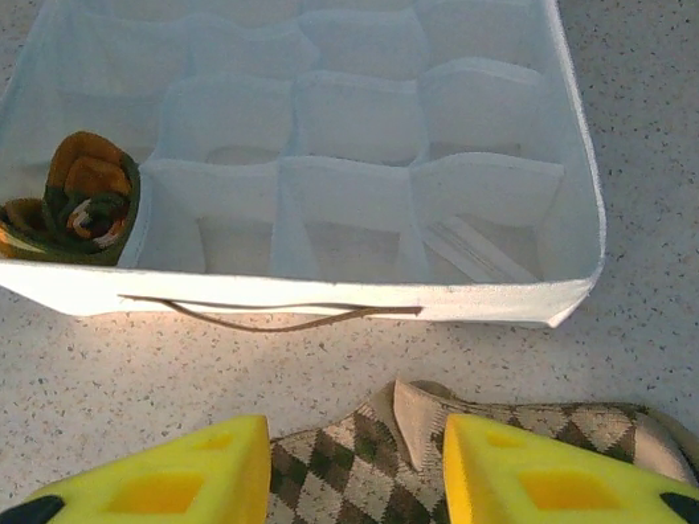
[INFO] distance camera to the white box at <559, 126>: 27.3 centimetres
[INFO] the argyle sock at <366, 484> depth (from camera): 28.7 centimetres
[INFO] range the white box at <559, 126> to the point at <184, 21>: 24.9 centimetres
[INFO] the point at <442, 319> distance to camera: 31.4 centimetres
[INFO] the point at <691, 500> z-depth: 6.2 centimetres
